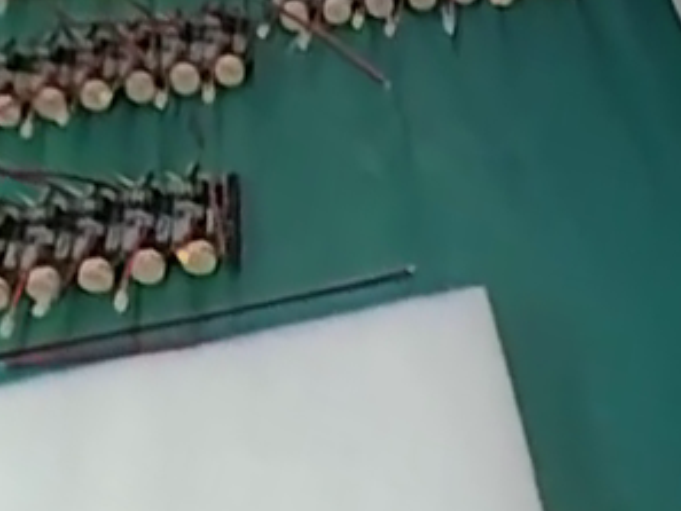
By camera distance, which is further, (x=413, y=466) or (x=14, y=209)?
(x=14, y=209)

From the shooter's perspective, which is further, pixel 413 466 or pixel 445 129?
pixel 445 129

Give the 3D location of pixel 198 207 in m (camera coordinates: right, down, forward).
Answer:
(-0.044, -0.015, 0.441)

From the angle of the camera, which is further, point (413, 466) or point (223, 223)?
point (223, 223)

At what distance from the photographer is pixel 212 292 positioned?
420 millimetres

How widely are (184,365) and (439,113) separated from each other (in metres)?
0.129

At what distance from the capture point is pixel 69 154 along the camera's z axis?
1.542ft

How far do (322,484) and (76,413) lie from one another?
76 mm

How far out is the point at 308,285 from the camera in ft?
1.353

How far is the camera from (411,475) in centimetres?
33.9

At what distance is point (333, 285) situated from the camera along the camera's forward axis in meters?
0.410

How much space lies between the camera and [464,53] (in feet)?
1.572

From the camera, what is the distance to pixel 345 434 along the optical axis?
1.159ft

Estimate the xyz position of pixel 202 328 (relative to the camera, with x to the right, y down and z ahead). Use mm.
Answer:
(-40, 22, 409)

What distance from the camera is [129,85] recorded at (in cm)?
50.3

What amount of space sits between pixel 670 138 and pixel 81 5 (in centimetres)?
24.2

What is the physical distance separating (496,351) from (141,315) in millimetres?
112

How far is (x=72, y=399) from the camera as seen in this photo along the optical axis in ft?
1.250

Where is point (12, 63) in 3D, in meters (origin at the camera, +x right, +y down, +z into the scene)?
(-0.120, -0.071, 0.523)

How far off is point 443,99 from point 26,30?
0.576 ft

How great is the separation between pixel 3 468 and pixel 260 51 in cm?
19.1
